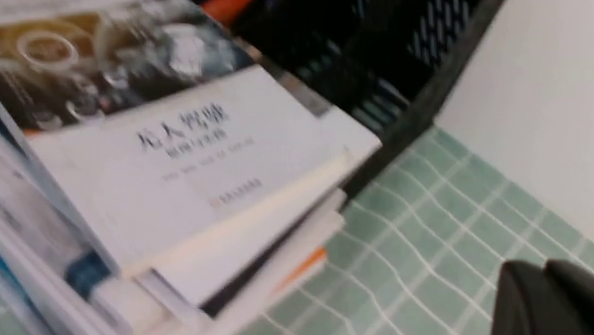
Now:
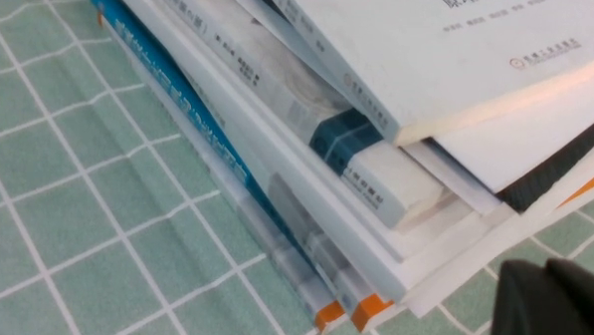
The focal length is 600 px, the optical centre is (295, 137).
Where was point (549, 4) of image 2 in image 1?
[245, 147]
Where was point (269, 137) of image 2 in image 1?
[29, 274]
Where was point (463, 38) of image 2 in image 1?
[179, 184]
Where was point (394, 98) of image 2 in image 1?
[122, 243]
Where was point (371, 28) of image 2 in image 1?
[109, 184]
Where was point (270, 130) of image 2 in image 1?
[30, 268]
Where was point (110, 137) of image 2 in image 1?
out of view
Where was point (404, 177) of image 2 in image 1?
[131, 301]
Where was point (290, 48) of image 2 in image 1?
[45, 201]
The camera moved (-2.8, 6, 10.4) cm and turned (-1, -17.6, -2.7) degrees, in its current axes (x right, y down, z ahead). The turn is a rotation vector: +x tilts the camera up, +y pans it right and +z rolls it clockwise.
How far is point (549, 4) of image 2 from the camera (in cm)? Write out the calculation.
In image 1: (245, 147)
Lens distortion: small
With the camera's turn undone = (245, 147) rotated by (1, 17.6, 2.7) degrees = (431, 139)
Disparity in y = 139 − 4 = 135 px
Pixels from centre = 139 − 137 = 2 px
Depth = (focal length × move down − pixels from centre × move ahead) ÷ disparity = (600 × 6 − 2 × 10.4) ÷ 135 = (3600 − 20.8) ÷ 135 = 3579.2 ÷ 135 = 26.5 cm
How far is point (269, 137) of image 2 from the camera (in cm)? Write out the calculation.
In image 1: (29, 274)
Lens distortion: small
With the camera's turn undone = (29, 274) rotated by (1, 17.6, 2.7) degrees = (224, 245)
Disparity in y = 245 − 137 = 108 px
Pixels from centre = 245 − 137 = 108 px
Depth = (focal length × move down − pixels from centre × move ahead) ÷ disparity = (600 × 6 − 108 × 10.4) ÷ 108 = (3600 − 1123.2) ÷ 108 = 2476.8 ÷ 108 = 22.9 cm
